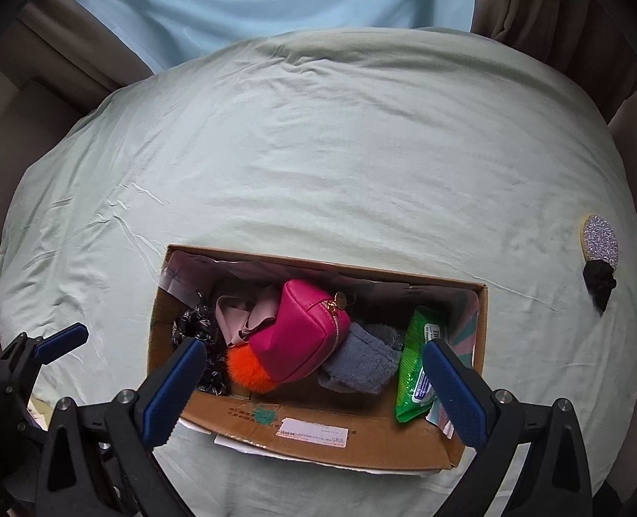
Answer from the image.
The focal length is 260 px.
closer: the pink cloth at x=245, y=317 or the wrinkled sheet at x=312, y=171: The pink cloth
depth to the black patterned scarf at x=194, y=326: 25 centimeters
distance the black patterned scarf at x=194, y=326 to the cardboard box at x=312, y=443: 17 centimeters
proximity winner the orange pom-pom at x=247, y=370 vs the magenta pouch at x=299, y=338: The magenta pouch
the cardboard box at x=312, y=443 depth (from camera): 19 centimeters
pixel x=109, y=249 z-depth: 39 centimeters
